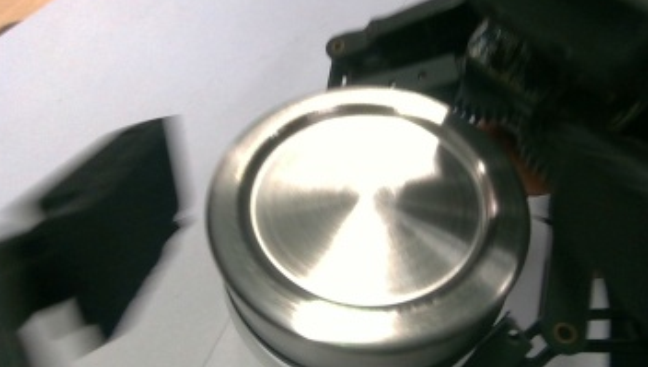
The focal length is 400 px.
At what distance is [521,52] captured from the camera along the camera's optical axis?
104 mm

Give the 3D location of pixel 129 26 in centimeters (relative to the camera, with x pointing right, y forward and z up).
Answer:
(-16.9, 35.2, 13.7)

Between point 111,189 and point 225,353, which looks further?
point 225,353

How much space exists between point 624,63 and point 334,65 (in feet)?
0.30

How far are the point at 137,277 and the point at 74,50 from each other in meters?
0.34

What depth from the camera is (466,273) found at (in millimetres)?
90

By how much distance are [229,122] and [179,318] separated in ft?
0.46

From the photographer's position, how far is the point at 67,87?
0.31 m

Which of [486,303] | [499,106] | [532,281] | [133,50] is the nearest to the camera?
[486,303]

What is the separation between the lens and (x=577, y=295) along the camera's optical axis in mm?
101

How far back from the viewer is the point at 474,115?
0.397 ft

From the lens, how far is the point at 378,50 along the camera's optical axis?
134mm

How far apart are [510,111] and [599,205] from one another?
5.1 centimetres

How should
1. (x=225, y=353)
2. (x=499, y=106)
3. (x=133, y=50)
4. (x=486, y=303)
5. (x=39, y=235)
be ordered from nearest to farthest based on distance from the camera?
(x=39, y=235)
(x=486, y=303)
(x=499, y=106)
(x=225, y=353)
(x=133, y=50)

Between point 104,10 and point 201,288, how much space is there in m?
0.28

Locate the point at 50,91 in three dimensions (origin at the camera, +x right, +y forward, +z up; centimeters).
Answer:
(-20.8, 31.0, 7.0)

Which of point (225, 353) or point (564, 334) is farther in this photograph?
point (225, 353)

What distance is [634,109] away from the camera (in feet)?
0.30

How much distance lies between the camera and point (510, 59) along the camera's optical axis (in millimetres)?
105

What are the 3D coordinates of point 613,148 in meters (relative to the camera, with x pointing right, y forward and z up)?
(0.053, 0.070, 0.006)

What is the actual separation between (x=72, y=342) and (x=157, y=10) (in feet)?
0.93

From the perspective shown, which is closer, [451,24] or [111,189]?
[111,189]

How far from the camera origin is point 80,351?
21.5 centimetres
